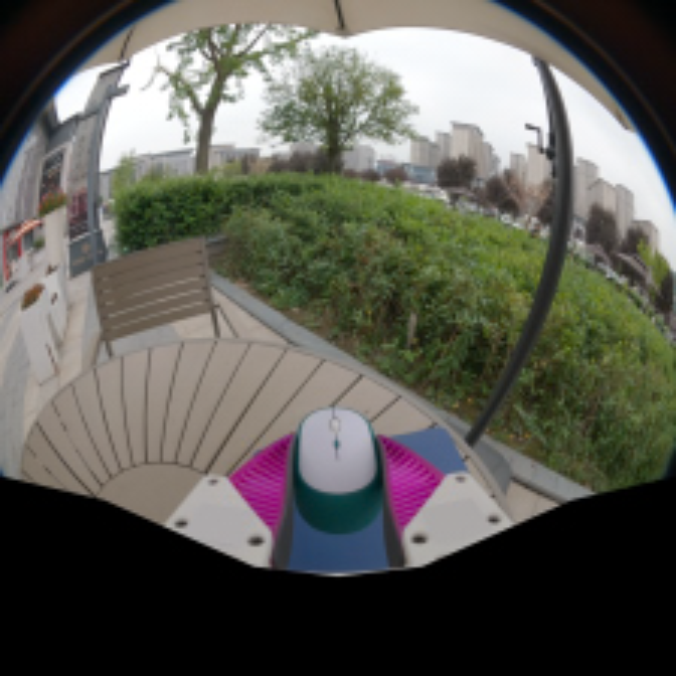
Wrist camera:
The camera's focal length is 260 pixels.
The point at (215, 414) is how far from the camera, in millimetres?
about 319 mm
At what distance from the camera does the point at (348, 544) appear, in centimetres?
about 19.4 cm
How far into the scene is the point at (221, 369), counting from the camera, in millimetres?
about 395 mm
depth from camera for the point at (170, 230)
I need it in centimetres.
about 241.1 cm
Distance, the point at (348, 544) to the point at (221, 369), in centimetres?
about 31.8 cm
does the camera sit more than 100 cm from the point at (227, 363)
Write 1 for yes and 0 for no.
0
